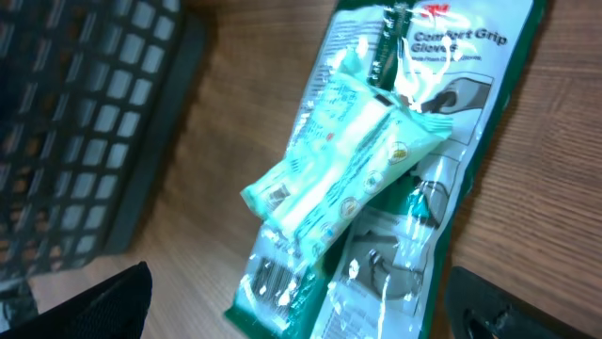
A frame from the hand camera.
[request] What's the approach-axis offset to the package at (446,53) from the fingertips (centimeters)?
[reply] Around 11.3 centimeters.
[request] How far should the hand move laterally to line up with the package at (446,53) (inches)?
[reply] 3.3 inches to the right.
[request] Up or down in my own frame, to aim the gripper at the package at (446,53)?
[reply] Up.
